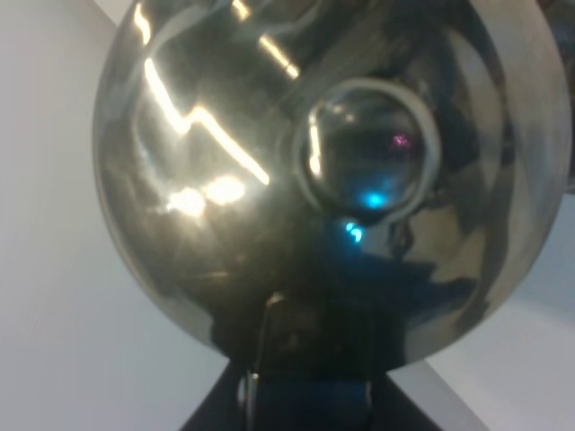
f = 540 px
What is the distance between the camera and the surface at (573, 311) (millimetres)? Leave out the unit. 254
